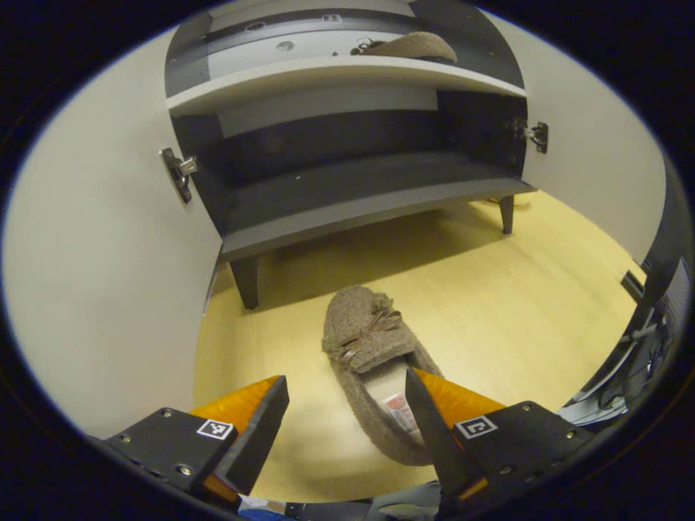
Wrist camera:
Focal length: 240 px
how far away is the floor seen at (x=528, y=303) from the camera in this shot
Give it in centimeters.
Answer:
22.0
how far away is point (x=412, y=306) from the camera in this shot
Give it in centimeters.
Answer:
24.6
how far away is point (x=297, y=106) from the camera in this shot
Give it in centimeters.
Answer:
30.3
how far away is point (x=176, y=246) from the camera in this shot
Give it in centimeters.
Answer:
13.8
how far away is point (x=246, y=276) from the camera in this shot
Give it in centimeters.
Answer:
24.6
